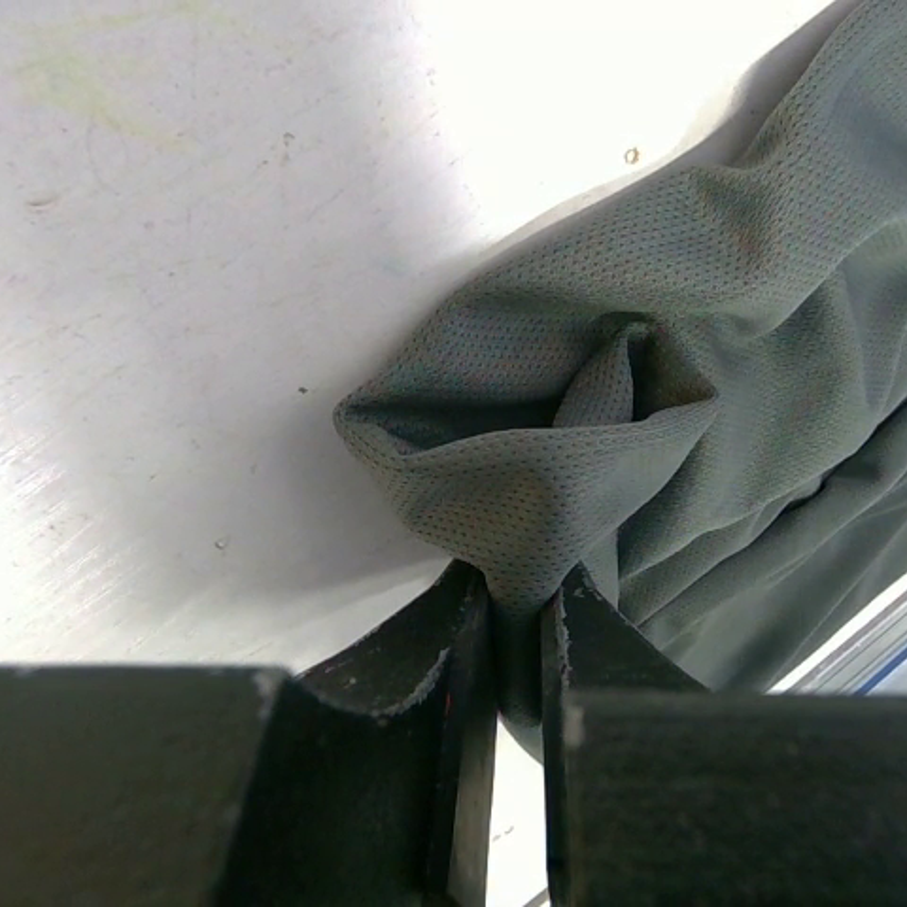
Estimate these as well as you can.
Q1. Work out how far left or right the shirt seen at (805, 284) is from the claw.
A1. In the left-right direction, the shirt seen at (805, 284) is displaced from the claw by 0.051 metres right.

